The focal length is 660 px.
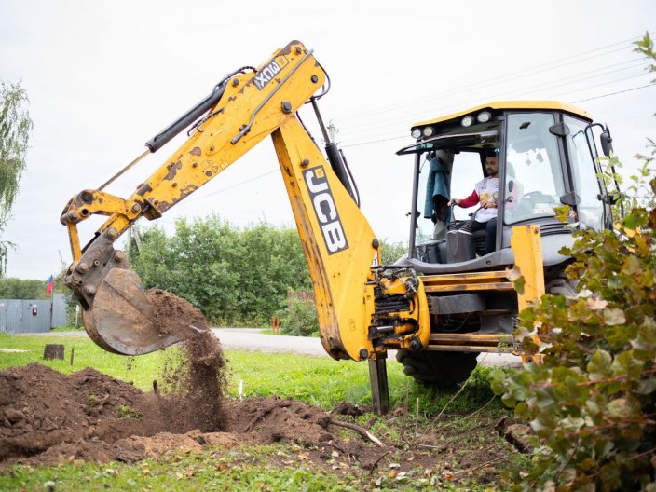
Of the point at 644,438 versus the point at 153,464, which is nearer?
the point at 644,438

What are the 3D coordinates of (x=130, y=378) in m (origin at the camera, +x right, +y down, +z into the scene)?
(-3.30, 2.22, 11.17)

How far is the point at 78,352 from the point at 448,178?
522 inches

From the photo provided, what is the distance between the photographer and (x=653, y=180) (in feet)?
9.01

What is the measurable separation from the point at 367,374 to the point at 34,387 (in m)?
4.77

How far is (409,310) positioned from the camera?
6.63 metres

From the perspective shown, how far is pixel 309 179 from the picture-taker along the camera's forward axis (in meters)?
6.58

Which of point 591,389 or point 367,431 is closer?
point 591,389

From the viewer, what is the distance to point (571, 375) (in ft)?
7.68

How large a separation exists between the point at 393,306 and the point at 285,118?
7.09ft

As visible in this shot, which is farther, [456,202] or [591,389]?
[456,202]

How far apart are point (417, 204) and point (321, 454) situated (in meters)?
3.19

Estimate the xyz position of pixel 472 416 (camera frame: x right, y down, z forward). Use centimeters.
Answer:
(152, 178, 691)

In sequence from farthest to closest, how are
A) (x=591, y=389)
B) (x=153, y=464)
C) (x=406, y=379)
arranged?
1. (x=406, y=379)
2. (x=153, y=464)
3. (x=591, y=389)

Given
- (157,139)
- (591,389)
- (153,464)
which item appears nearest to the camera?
(591,389)

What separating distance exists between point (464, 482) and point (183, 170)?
353cm

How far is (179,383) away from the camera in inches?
263

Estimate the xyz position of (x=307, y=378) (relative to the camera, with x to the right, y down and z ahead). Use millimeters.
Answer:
(-304, 2019, 10095)

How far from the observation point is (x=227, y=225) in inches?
1484

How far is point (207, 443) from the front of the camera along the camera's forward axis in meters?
5.58

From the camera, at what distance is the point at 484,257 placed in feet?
20.9

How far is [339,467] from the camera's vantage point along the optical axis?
523cm

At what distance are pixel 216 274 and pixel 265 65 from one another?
2843 cm
